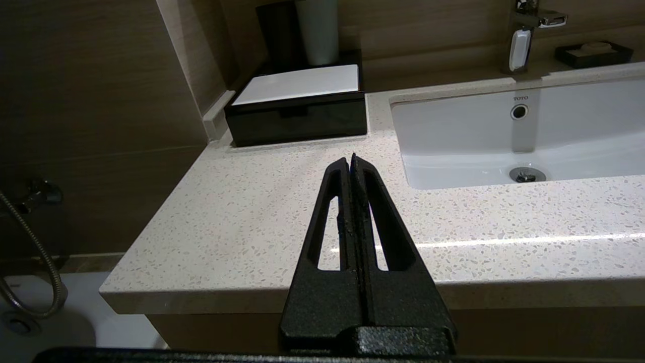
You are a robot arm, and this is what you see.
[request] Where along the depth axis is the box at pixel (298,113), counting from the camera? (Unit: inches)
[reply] 19.2
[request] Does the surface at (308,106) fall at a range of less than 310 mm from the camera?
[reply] No.
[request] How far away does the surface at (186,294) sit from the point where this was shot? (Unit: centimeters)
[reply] 30.8
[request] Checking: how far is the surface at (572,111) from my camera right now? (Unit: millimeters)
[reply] 592
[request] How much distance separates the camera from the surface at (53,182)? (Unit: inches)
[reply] 25.7
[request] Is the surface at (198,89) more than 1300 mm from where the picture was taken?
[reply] No.
